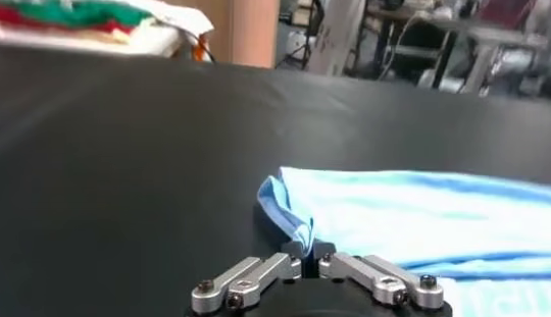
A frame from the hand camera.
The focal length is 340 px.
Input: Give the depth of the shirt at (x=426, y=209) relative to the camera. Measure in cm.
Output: 27.3 centimetres
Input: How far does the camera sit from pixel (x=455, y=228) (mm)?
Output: 255 millimetres
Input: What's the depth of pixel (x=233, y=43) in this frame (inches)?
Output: 74.2 inches
